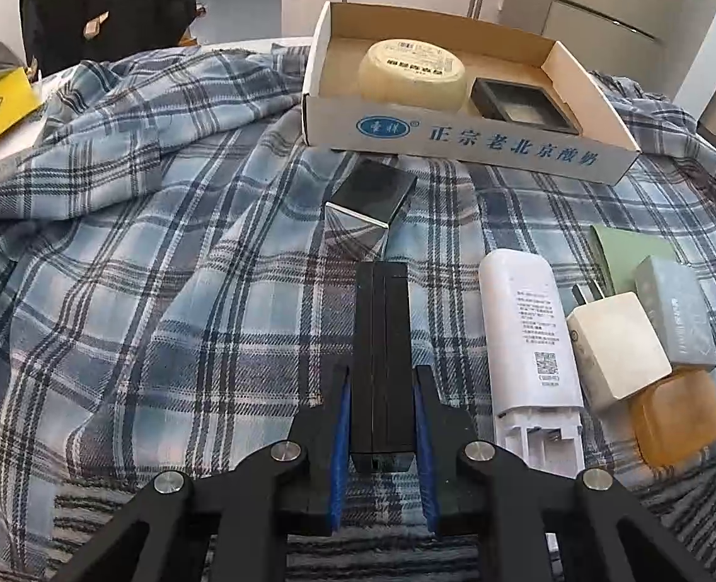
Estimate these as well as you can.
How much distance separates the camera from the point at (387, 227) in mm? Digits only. 165
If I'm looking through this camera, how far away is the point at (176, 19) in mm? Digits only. 959
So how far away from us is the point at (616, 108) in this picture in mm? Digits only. 292
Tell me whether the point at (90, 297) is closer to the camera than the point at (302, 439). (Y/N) N
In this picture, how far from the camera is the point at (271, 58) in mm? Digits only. 288
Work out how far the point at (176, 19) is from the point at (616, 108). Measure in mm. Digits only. 1319
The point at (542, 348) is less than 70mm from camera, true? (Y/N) N
